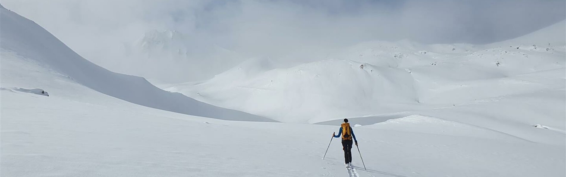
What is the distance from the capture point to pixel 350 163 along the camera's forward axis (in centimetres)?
1035

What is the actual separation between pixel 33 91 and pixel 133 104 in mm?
9072

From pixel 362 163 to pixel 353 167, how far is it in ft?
1.59

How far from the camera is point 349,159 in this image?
10141 millimetres

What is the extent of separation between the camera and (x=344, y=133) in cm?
1033

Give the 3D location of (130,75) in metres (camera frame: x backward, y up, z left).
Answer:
(-56.16, 2.46, 29.26)

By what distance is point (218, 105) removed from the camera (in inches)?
2886

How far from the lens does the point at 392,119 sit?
33.3 m

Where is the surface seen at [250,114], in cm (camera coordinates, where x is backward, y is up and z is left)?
(-6353, -563, 715)

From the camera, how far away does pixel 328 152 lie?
12328 mm

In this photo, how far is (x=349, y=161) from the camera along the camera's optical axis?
10.2 meters

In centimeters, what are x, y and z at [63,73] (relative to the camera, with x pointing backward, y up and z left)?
(-3484, 174, 2621)

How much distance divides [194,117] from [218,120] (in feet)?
8.11

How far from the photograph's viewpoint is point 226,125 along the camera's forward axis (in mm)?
18672

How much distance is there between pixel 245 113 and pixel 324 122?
24.0 metres

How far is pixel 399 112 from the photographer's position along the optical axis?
47875mm

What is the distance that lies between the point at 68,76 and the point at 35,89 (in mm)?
13368
